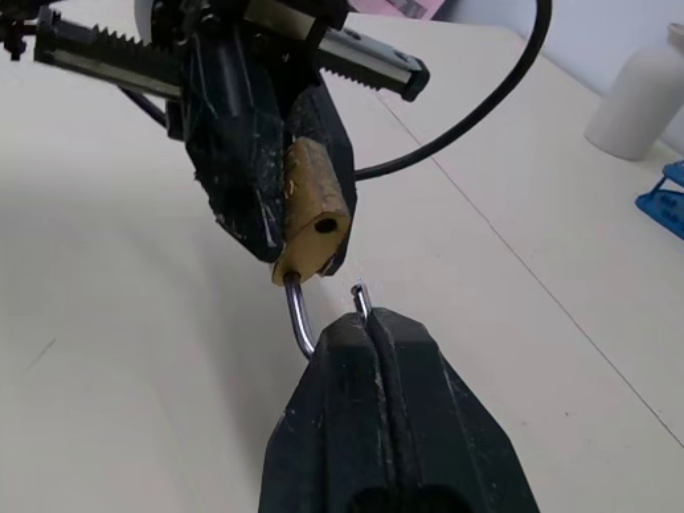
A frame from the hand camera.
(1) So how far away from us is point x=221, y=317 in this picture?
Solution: 297 mm
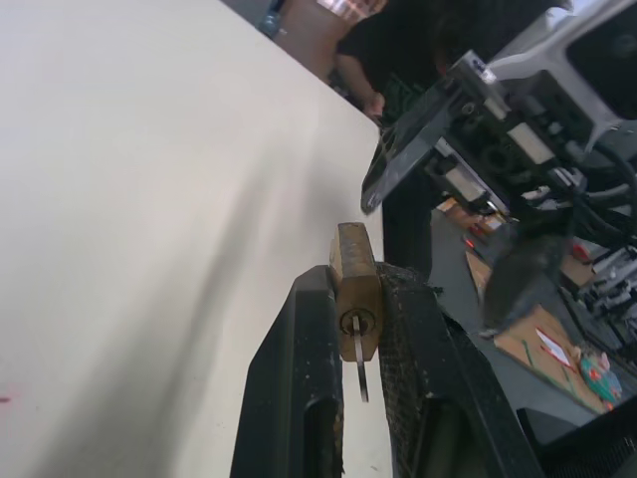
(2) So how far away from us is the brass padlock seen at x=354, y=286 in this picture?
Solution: 88 mm
